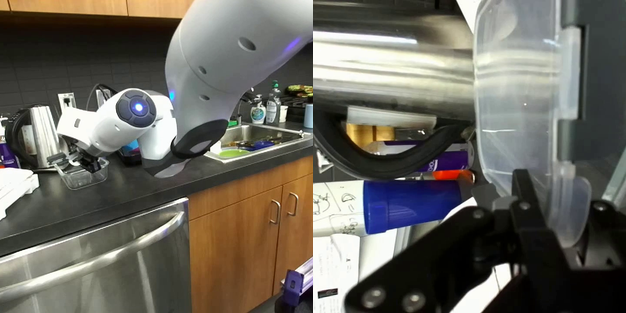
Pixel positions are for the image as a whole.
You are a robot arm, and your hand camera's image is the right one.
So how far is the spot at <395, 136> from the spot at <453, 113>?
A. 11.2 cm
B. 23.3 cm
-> A.
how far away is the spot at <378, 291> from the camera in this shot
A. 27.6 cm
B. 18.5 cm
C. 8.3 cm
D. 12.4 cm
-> C.
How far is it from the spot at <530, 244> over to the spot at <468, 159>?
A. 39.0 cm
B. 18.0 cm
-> A.
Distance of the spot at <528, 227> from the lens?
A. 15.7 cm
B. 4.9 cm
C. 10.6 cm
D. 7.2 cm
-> C.
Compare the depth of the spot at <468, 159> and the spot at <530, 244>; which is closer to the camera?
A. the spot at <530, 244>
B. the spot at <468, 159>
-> A.
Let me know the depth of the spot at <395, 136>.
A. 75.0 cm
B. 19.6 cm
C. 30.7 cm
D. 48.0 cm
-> D.
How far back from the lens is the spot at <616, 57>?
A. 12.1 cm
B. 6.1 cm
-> A.
